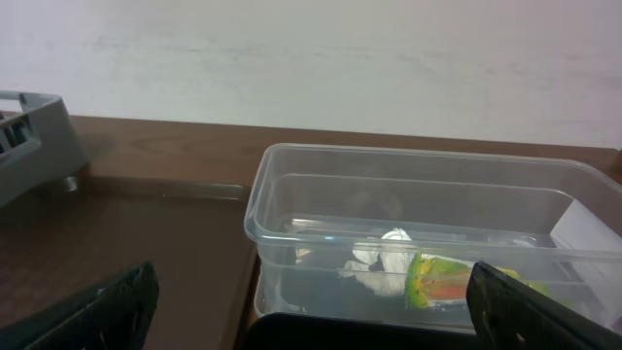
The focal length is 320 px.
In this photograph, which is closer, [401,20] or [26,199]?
[26,199]

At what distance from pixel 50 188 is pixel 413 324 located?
0.456 metres

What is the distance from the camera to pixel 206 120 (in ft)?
2.071

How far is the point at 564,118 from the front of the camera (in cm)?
58.8

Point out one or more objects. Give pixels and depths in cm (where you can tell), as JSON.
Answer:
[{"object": "yellow-green wrapper", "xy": [449, 280], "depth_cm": 25.4}, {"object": "white tissue", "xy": [383, 255], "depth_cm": 23.2}, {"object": "clear tub", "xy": [291, 194]}]

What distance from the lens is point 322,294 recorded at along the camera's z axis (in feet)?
0.801

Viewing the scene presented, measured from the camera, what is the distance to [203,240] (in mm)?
340

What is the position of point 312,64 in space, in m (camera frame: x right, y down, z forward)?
(0.008, -0.196, 0.566)

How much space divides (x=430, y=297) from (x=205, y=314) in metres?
0.185

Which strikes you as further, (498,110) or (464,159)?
(498,110)

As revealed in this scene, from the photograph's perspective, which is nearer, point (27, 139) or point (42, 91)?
point (27, 139)

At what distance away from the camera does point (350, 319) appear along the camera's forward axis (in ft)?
0.848

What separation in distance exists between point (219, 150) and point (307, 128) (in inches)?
7.23

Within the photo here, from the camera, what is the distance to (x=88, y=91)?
0.616 m

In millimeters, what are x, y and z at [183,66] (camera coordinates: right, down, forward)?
(-231, -198, 580)

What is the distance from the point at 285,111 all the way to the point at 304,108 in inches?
1.51

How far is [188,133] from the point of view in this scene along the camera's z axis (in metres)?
0.585

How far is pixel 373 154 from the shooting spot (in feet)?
1.019
